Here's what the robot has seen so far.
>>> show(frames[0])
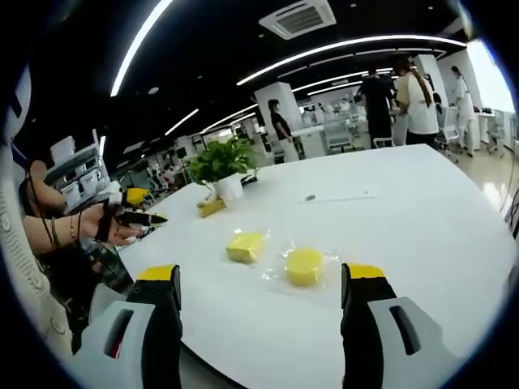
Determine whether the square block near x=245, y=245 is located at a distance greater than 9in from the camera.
Yes.
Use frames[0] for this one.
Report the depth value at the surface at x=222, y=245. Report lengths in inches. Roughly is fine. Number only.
21
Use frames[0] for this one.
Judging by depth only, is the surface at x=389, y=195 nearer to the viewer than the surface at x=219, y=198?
Yes.
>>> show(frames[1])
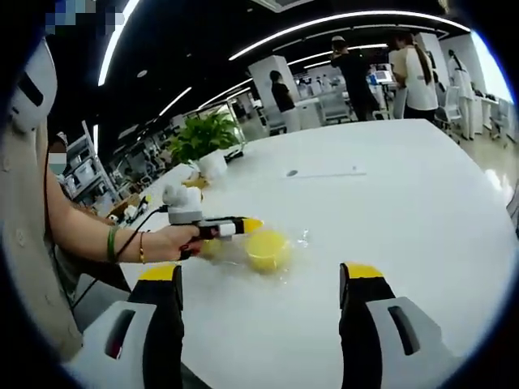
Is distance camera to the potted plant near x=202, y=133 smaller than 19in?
No.
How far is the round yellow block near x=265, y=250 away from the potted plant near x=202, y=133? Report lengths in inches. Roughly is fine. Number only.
26
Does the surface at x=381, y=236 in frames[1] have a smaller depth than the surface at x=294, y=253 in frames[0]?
Yes.
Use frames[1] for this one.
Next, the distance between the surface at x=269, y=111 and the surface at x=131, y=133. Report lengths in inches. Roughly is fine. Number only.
189
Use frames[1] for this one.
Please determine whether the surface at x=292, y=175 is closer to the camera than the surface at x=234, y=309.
No.
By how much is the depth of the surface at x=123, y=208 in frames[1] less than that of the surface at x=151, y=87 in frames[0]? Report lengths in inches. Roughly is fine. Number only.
58
